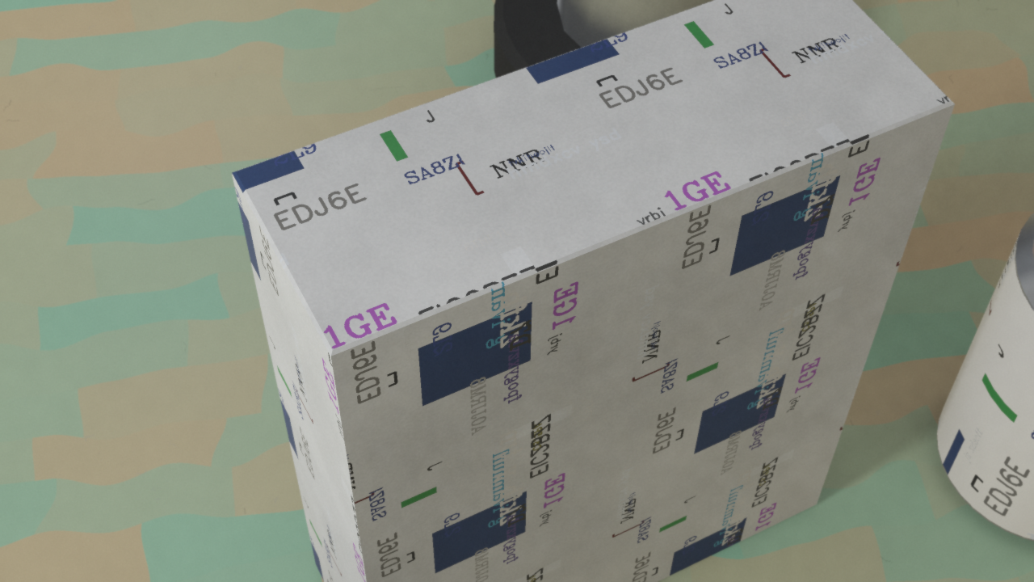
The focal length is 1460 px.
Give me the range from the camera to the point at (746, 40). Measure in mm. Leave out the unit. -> 370
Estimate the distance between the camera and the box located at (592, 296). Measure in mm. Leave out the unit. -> 342
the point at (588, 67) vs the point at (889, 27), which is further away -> point at (889, 27)
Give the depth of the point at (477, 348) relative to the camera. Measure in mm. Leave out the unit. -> 335
